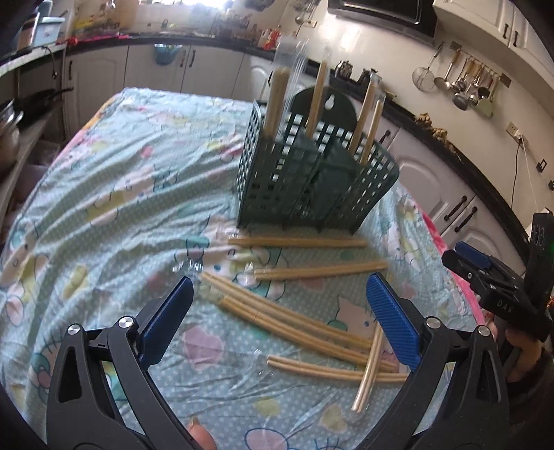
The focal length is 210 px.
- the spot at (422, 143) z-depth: 62cm
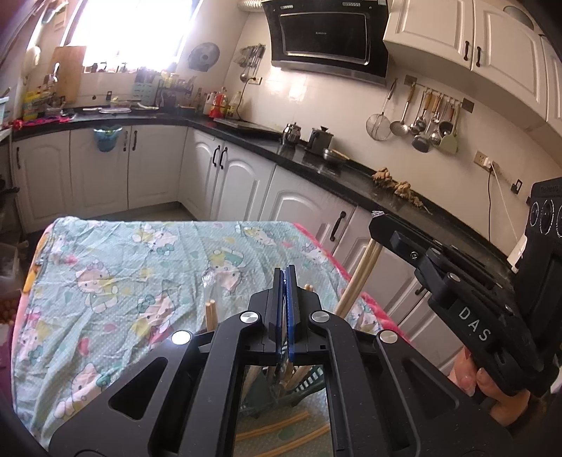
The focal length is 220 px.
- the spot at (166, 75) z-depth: 130cm
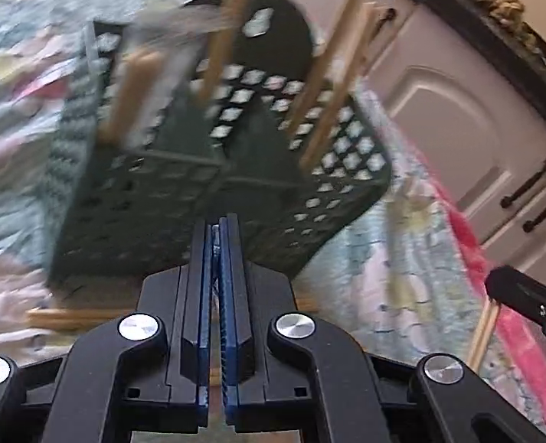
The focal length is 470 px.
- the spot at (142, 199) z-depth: 21cm
